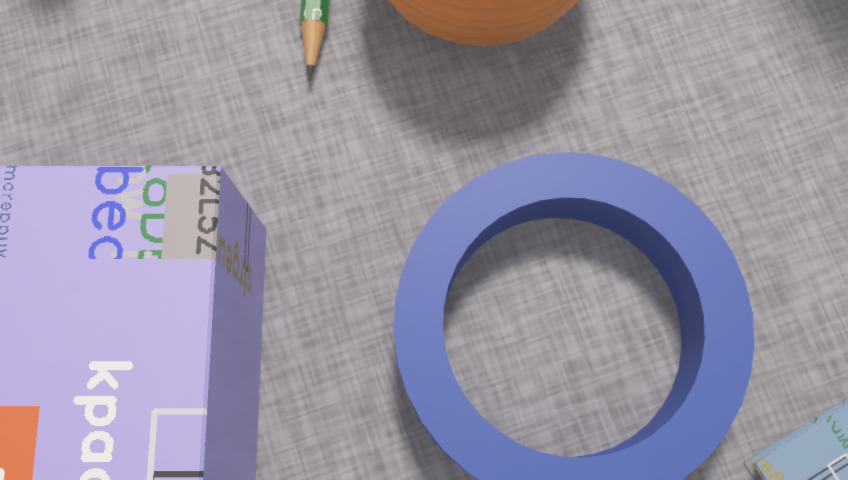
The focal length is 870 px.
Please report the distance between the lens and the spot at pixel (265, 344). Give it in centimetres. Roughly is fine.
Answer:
About 28 centimetres from the camera.
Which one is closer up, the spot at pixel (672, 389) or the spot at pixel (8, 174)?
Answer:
The spot at pixel (8, 174) is closer.
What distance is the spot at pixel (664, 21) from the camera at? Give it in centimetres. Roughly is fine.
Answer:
The spot at pixel (664, 21) sits about 30 centimetres away.
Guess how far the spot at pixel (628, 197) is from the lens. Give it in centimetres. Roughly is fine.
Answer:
I'd say 26 centimetres.
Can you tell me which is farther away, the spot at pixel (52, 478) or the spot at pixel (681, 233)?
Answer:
The more distant is the spot at pixel (681, 233).
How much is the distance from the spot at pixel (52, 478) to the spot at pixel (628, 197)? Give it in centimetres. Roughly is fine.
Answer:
About 17 centimetres apart.
